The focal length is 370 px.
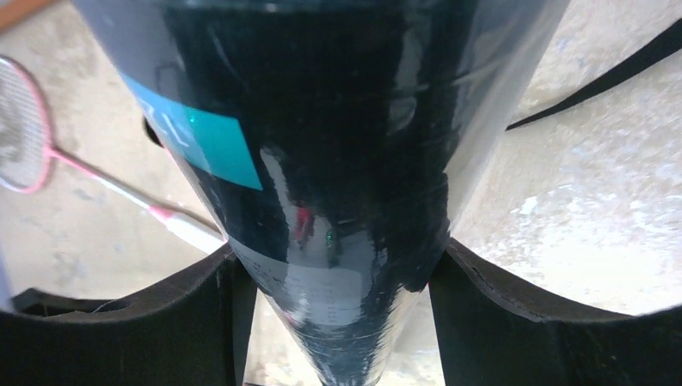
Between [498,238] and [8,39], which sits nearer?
[498,238]

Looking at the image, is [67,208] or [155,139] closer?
[155,139]

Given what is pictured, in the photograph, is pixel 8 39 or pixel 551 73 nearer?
pixel 551 73

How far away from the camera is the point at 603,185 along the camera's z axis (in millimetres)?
262

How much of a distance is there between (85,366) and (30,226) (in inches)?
28.61

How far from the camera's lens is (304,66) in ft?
0.143

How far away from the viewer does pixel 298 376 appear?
42.2 centimetres

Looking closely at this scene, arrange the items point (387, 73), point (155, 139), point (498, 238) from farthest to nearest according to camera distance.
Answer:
point (155, 139) > point (498, 238) > point (387, 73)

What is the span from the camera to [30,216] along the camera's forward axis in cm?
60.1

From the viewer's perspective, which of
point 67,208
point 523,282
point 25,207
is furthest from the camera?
point 25,207

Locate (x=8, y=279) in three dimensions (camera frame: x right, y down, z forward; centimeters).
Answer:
(-59.9, 15.5, 67.3)

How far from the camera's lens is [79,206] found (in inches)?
21.19

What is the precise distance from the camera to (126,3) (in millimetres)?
44

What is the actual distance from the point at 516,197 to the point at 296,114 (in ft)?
0.918

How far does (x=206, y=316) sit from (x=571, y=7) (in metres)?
0.294

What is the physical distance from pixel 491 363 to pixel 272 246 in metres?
0.053

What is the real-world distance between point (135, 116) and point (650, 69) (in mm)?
500

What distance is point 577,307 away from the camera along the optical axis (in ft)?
0.235

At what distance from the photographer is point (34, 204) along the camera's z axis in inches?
23.14

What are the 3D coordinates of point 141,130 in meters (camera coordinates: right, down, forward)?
(-0.241, -0.075, 0.452)

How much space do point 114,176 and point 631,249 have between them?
561 mm

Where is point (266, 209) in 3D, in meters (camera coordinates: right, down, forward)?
(-0.013, 0.003, 0.065)

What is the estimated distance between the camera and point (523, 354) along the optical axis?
6.5 cm
